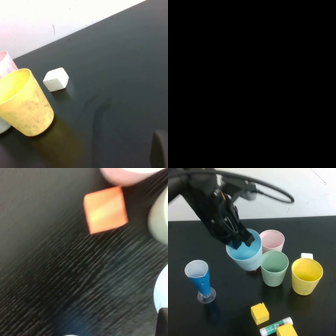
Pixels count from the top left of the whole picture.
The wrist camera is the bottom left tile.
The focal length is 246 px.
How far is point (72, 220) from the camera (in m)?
0.300
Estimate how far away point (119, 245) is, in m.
0.302
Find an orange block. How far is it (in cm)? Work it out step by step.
Location: (105, 214)
Edge pixels: (100, 190), (110, 229)
Apparent size = √((110 - 100)² + (229 - 190)²) = 40 px
Real size ≈ 4.5 cm
Distance from the camera = focal length × real size / apparent size = 246 × 4.5 / 40 = 27.7 cm
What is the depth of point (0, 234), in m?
0.298
